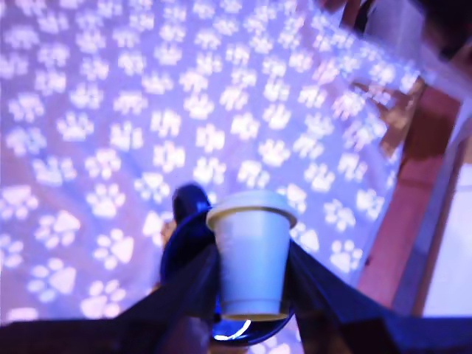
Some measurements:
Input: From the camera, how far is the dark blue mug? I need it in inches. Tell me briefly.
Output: Somewhere near 8.5 inches.
